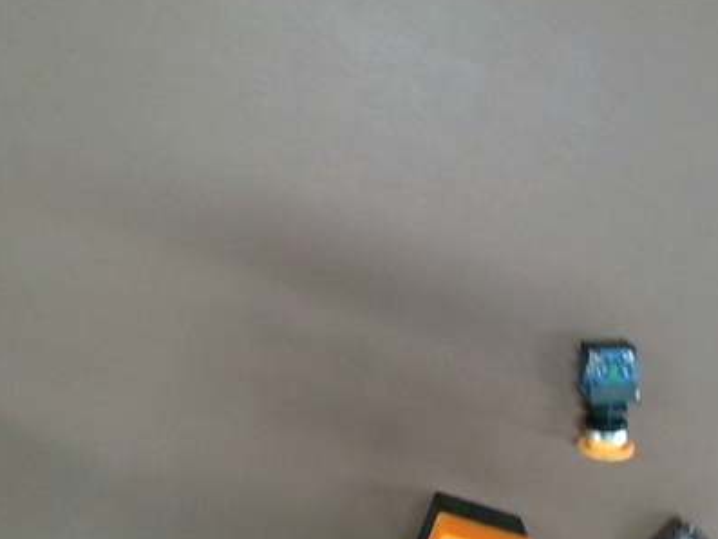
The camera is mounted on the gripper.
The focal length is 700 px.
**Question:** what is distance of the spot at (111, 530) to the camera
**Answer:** The depth is 52.9 cm.

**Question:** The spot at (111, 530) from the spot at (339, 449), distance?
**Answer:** The distance is about 19.1 cm.

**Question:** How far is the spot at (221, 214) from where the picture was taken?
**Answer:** Depth: 48.4 cm.

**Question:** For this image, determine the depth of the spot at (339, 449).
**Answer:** 51.1 cm from the camera.

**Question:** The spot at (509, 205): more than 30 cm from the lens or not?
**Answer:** yes

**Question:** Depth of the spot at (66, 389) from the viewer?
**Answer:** It's about 51.0 cm away.

